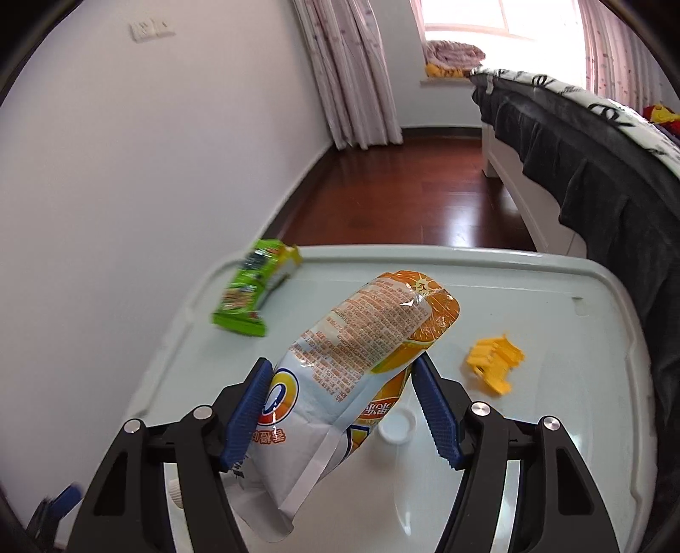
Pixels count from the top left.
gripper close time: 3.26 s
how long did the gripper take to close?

The gripper took 3.26 s to close.

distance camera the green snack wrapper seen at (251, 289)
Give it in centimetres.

~29.3 cm.

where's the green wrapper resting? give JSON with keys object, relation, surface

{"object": "green wrapper", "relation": "on", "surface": "white tabletop"}

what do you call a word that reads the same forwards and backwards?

It's called a palindrome.

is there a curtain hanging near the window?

Yes, there is.

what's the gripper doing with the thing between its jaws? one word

Grasping

